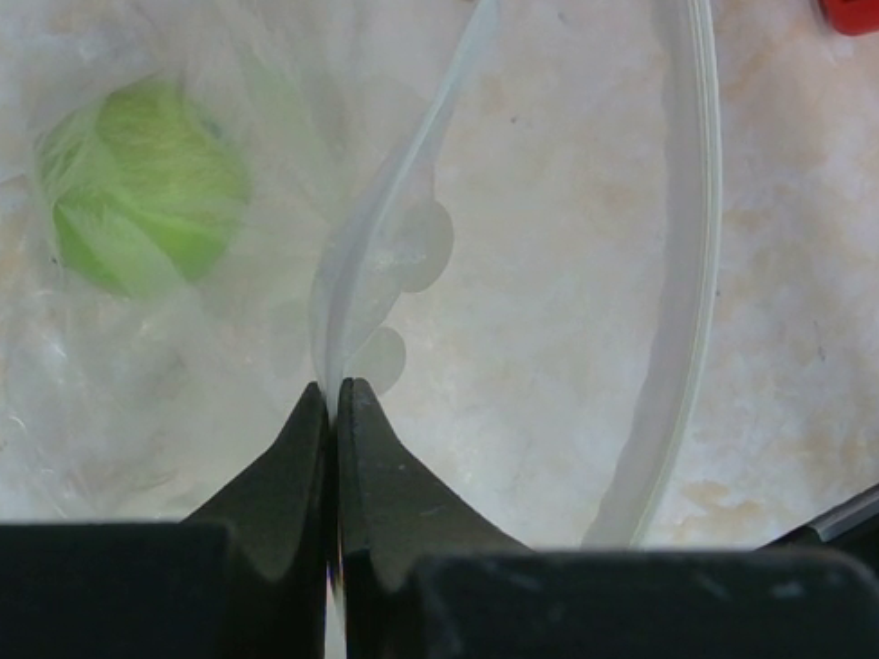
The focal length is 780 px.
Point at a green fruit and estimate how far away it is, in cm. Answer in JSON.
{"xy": [143, 174], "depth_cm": 30.2}
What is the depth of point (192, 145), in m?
0.306
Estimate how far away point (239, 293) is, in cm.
33.3
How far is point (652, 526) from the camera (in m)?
0.405
